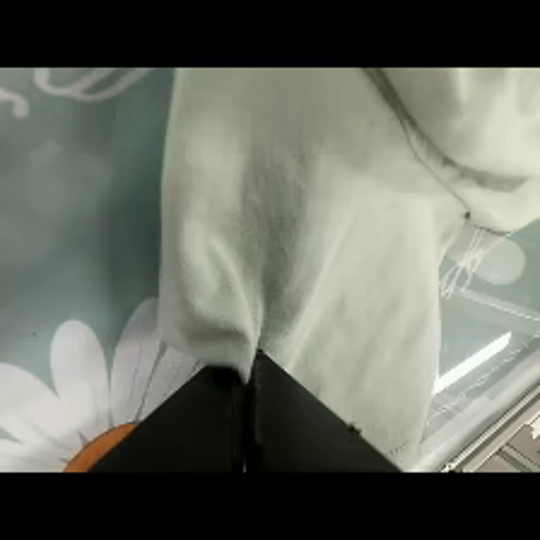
In this picture, how far from the camera is the spot at <145, 273> (inches)?
5.8 inches

In this picture, how far from the camera is the spot at <104, 239> (inches)?
5.4 inches

In this picture, how far from the camera is the spot at <30, 162> (inches)?
4.6 inches

In this picture, how far from the camera is the spot at <85, 285> (inches)?
5.5 inches

In this picture, how far from the camera is the spot at <95, 95> (inches)?
4.7 inches

In this picture, how far from the camera is the spot at <32, 203> (inches)?
4.8 inches

